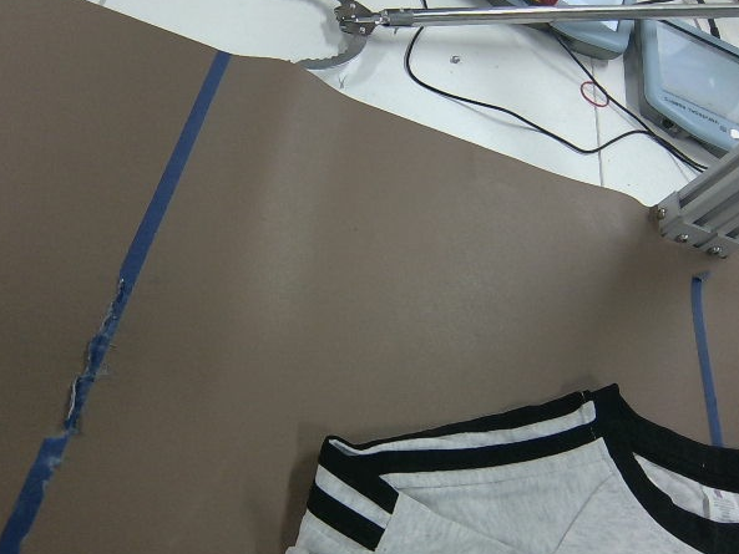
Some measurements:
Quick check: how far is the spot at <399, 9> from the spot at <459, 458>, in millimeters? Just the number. 503
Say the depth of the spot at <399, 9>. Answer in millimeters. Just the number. 638
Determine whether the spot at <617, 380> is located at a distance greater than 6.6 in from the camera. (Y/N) Y.
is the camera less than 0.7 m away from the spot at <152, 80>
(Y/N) Y.
